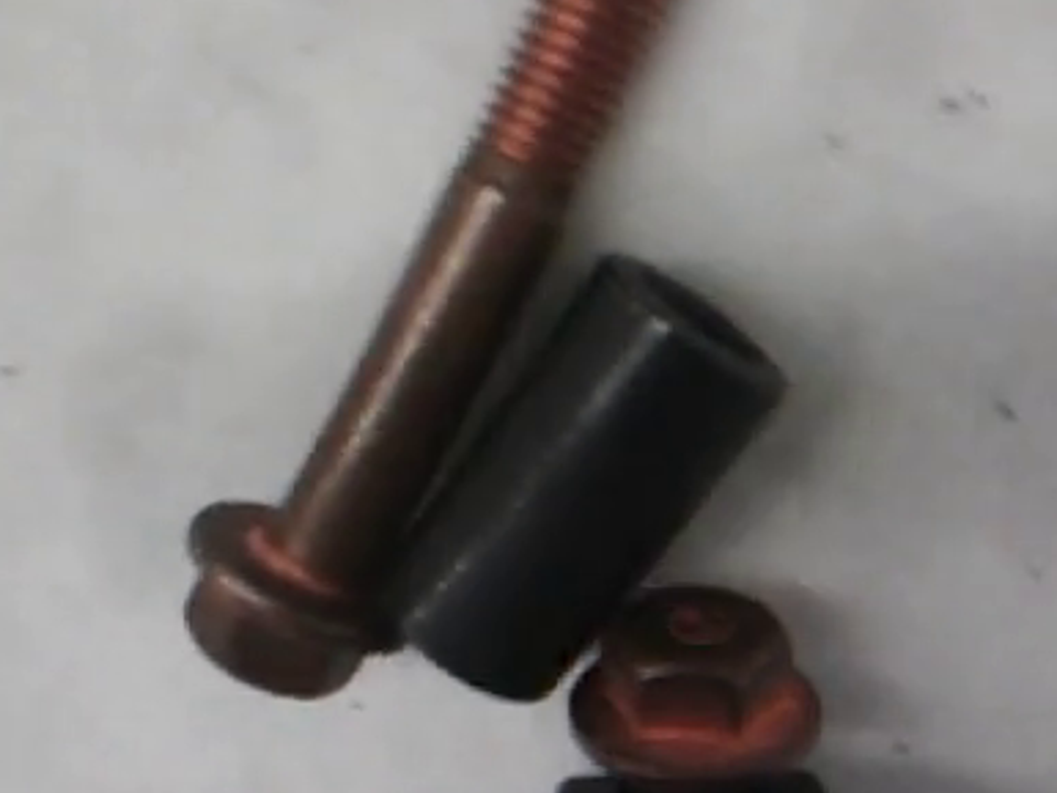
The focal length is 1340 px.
1. Someone told to hand over the right one of the loose bolt located at (435, 327) and the copper held bolt located at (695, 687), as seen in this photo, gives the loose bolt located at (435, 327). Was that wrong?
Yes
2. If the image is rotated 180 degrees, which side of the loose bolt located at (435, 327) does the copper held bolt located at (695, 687) end up on: left or right?
Left
3. If the picture were flipped upside down, would the copper held bolt located at (695, 687) be below the loose bolt located at (435, 327)?
No
